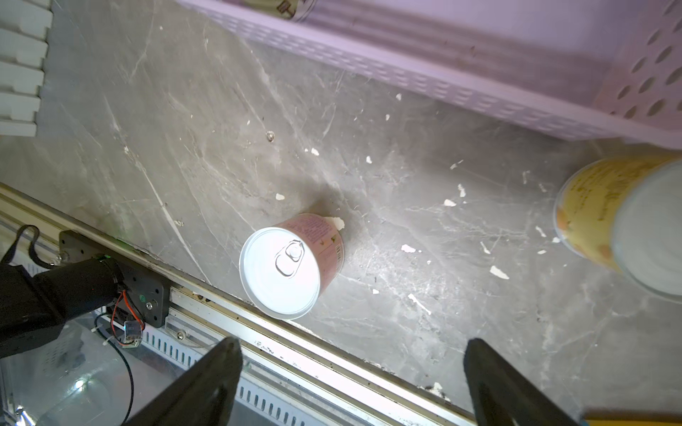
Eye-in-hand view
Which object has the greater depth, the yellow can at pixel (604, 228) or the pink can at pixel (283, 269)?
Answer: the pink can
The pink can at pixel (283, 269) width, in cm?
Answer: ~7.4 cm
